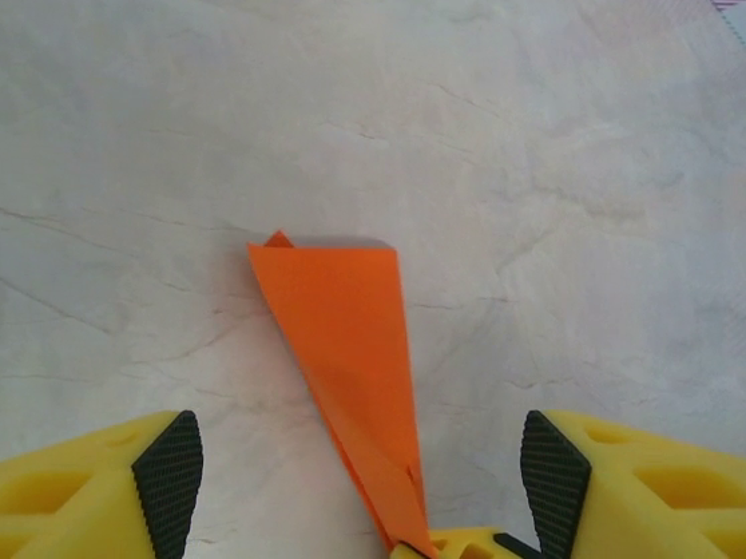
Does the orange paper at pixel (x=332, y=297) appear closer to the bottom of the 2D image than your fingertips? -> no
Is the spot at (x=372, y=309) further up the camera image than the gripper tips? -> yes
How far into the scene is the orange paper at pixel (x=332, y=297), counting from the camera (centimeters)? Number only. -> 21.7
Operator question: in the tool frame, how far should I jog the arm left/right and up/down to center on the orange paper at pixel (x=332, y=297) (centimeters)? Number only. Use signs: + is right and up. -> [-1.0, -4.4]
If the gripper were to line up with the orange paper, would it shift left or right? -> left
